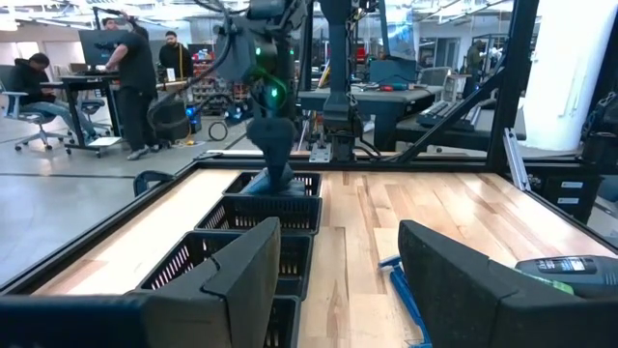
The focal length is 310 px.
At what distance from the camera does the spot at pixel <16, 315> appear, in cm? That's 3.5 centimetres.
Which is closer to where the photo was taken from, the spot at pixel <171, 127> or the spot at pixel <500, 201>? Should be the spot at pixel <500, 201>.
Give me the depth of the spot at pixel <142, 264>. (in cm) That's 42.9 centimetres.
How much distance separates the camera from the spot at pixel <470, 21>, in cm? It's about 330.9 centimetres away.
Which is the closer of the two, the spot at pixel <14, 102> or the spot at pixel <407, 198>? The spot at pixel <407, 198> is in front.
